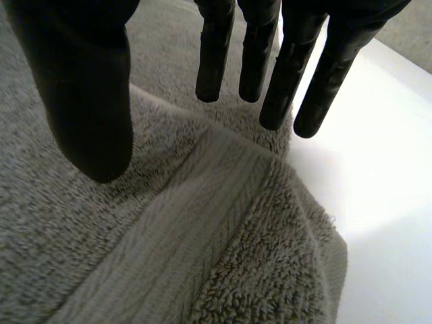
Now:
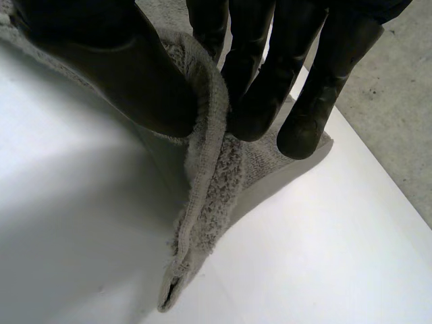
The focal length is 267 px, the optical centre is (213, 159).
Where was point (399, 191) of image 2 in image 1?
out of view
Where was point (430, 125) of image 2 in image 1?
out of view
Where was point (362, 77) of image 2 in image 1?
out of view
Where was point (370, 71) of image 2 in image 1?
out of view
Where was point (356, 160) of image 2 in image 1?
out of view
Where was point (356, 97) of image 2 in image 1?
out of view
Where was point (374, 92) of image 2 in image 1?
out of view
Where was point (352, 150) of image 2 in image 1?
out of view
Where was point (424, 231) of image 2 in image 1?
out of view
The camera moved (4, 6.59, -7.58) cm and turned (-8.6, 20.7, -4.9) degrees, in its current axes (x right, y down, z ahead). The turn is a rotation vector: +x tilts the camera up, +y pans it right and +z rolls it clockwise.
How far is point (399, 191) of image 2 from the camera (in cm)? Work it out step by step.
Same point in image 1: out of view, so can't triangulate
Depth by eye ≈ 55.4 cm
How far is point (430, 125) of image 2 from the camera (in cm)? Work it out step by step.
Same point in image 1: out of view, so can't triangulate
Depth by eye ≈ 51.3 cm
